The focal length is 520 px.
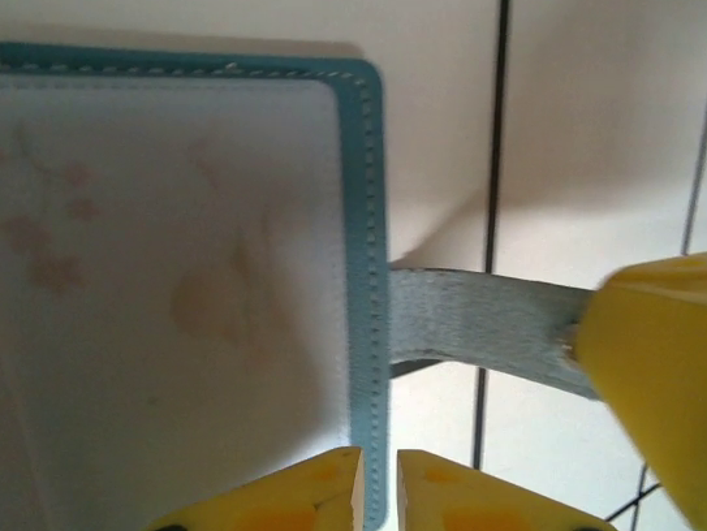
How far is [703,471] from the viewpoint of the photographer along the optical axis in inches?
2.59

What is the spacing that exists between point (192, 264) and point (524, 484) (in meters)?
0.130

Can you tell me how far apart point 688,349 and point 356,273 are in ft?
0.194

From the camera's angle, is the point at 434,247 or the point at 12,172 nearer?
the point at 12,172

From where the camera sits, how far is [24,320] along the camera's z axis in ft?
0.252

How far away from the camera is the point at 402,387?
0.400 ft

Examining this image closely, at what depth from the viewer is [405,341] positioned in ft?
0.373

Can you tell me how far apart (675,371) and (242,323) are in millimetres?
71

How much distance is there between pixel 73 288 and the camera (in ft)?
0.260

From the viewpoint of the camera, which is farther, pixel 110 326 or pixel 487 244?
pixel 487 244

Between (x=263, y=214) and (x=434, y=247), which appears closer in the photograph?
(x=263, y=214)

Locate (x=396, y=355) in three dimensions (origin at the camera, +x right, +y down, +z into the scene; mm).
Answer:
(10, 20, 114)

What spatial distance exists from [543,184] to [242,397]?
9.1 centimetres

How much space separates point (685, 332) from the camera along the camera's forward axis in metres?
0.071

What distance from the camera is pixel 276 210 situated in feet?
0.311

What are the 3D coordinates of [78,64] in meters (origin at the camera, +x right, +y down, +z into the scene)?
(-0.038, -0.028, 0.074)

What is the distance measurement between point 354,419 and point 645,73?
0.125m

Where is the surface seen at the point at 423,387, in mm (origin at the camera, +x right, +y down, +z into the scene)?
(17, 30, 126)

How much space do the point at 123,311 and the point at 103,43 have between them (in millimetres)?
40

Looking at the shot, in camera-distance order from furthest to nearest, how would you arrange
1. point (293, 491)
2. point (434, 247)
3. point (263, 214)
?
point (434, 247)
point (263, 214)
point (293, 491)

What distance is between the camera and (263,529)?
69 mm

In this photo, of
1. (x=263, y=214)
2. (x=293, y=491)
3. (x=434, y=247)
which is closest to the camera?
(x=293, y=491)

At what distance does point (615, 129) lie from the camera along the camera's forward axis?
0.467ft
